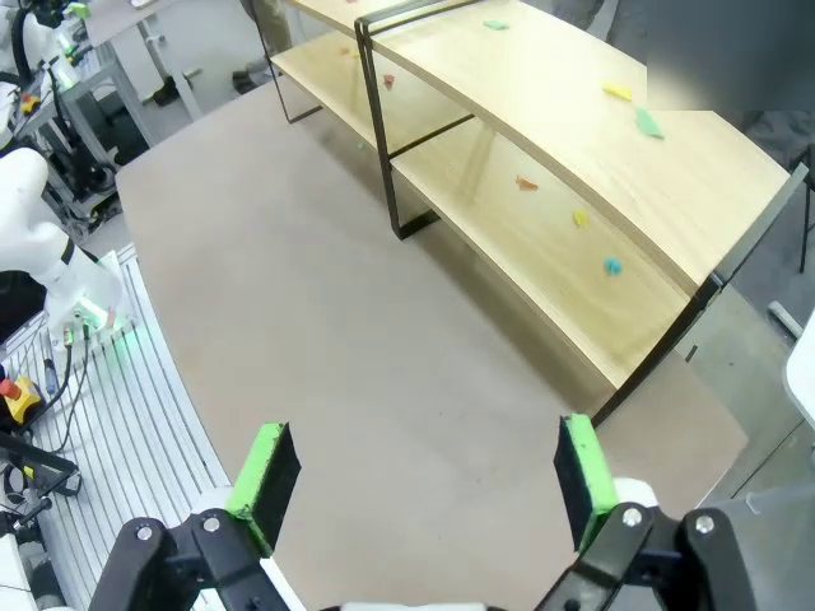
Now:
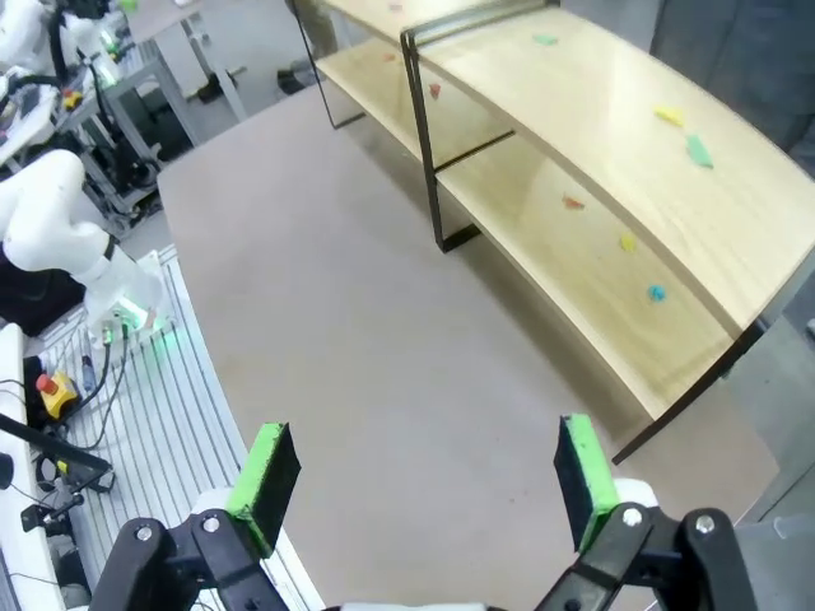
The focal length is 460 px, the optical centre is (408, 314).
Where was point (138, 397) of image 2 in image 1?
[101, 398]
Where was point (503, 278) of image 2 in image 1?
[460, 262]
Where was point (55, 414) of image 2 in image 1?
[19, 419]
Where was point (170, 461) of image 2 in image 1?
[135, 461]
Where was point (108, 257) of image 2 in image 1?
[66, 261]
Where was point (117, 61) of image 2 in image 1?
[75, 65]
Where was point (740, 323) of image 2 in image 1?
[696, 280]
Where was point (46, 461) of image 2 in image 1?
[14, 470]
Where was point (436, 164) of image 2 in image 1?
[390, 151]
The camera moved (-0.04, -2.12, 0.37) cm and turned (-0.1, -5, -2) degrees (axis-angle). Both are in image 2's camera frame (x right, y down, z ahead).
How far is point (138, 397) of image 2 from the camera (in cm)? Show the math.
Match in image 1: (101, 398)
Lens distortion: too large to triangulate
Estimated depth ≈ 81.8 cm
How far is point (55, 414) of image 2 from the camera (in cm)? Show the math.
Match in image 1: (19, 419)
Lens distortion: too large to triangulate
Estimated depth ≈ 77.8 cm
